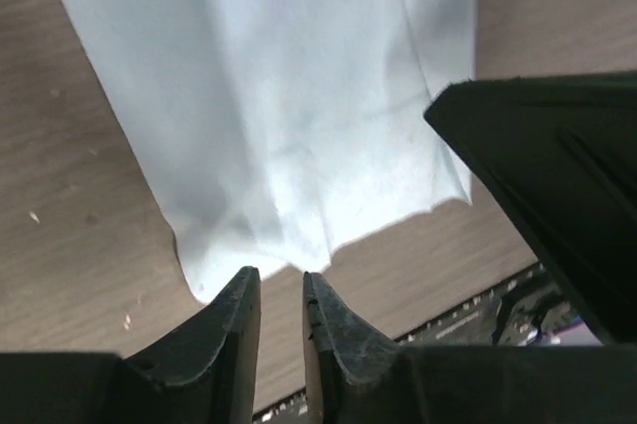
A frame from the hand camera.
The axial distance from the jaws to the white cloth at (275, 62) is 0.04 m.
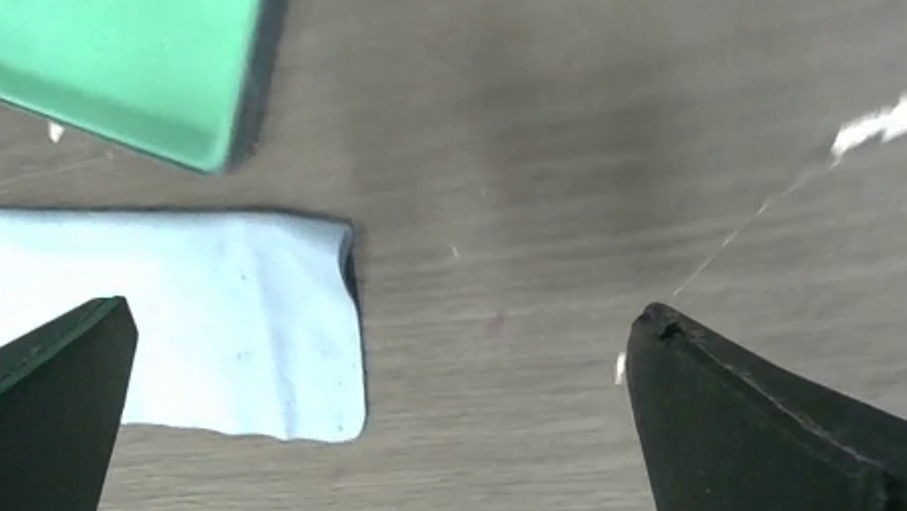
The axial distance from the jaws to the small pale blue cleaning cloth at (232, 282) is 0.07 m.
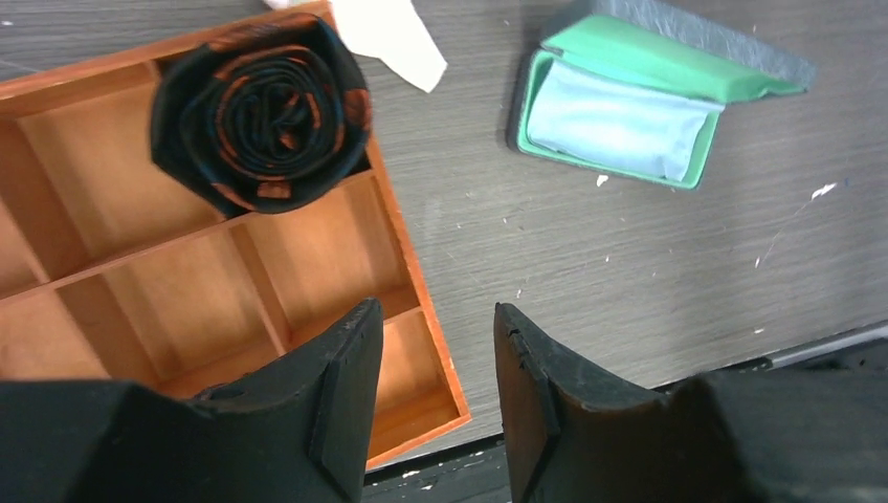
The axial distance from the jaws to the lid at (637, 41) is 0.18 m.
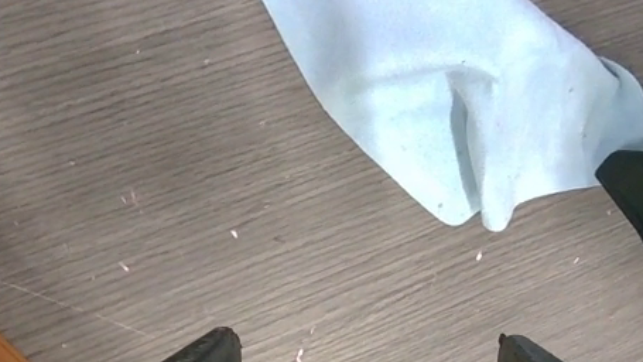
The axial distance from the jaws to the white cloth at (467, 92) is 0.09 m.
